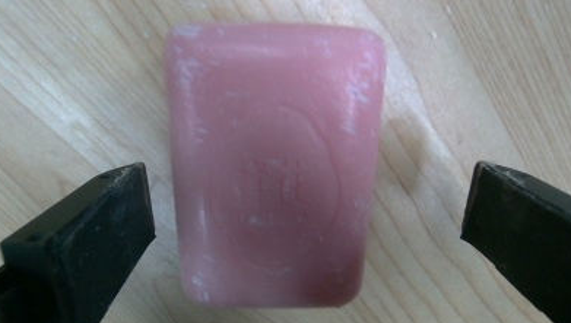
Say the depth of the pink soap bar at x=273, y=164. [cm]
7.1
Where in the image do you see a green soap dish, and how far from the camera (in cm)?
Can't see any green soap dish.
